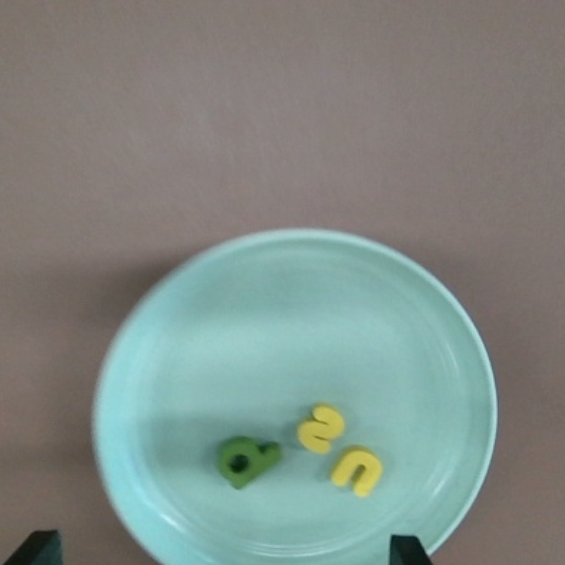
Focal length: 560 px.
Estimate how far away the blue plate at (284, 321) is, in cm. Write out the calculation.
Actual size ≈ 19.7 cm
Edges: (93, 418), (495, 418)
Size in the image = 495 − 93 = 402 px
Depth = focal length × actual size ÷ size in the image = 560 × 19.7 ÷ 402 = 27.4 cm
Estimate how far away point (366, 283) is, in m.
0.27
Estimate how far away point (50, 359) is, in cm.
28.6
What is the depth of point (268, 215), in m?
0.27
